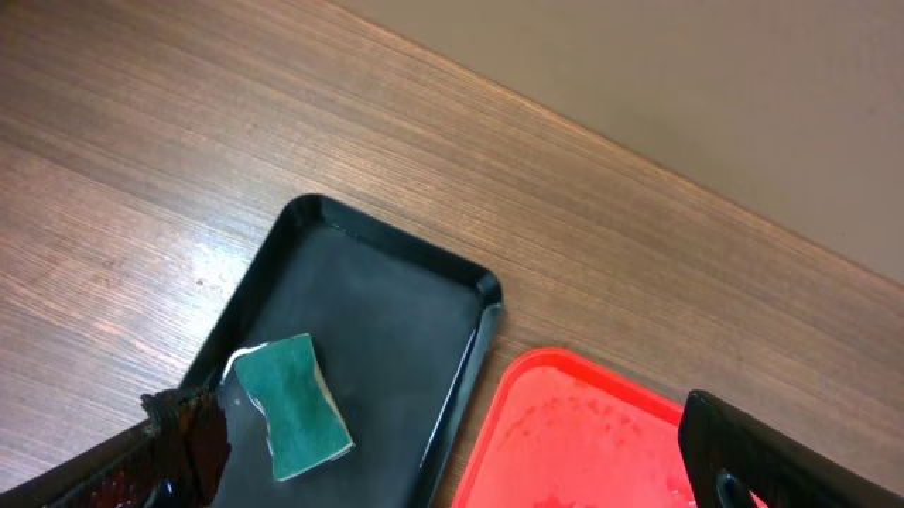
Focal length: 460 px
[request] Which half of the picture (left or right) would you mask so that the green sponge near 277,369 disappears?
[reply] left
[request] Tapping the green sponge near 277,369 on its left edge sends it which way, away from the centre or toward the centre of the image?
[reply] toward the centre
